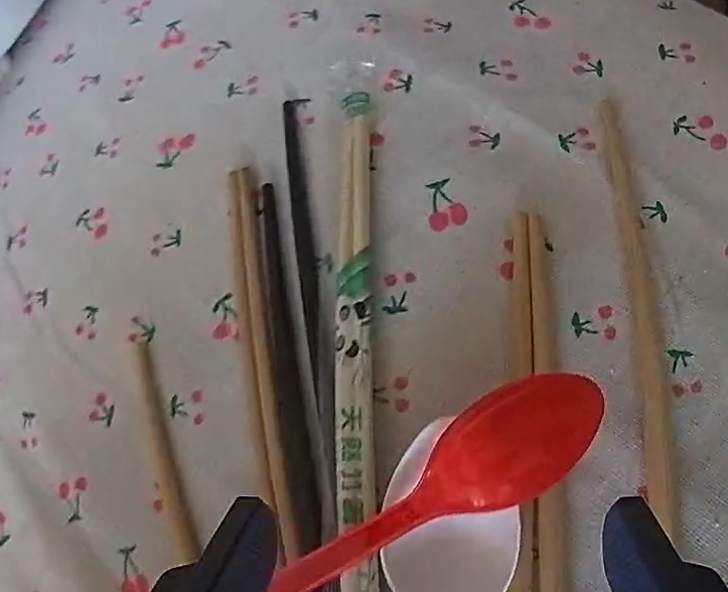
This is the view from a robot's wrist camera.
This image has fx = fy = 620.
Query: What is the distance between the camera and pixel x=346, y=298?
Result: Around 176 mm.
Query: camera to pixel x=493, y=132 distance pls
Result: Around 193 mm.
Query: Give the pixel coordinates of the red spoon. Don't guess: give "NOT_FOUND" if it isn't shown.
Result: x=462, y=470
